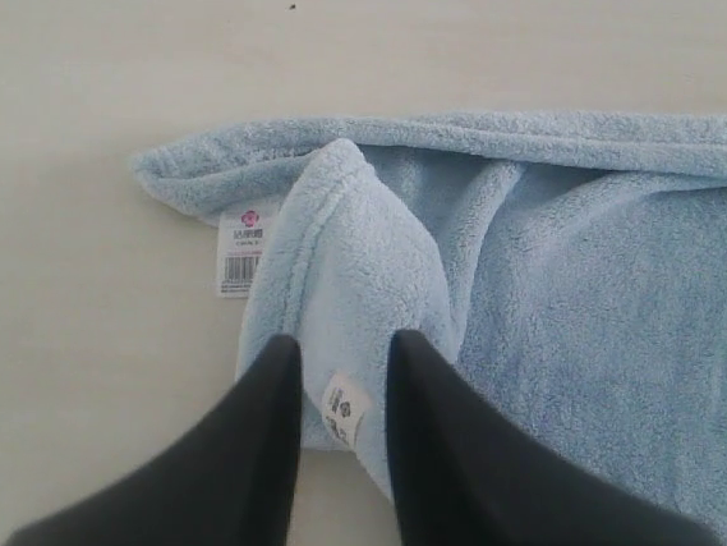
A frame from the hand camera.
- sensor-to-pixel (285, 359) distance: 4.0 inches
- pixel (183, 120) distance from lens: 14.1 inches
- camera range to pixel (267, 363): 4.0 inches
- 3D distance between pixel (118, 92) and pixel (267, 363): 12.5 inches
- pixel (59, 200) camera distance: 13.0 inches
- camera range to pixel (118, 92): 14.4 inches
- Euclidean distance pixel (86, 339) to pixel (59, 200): 3.3 inches
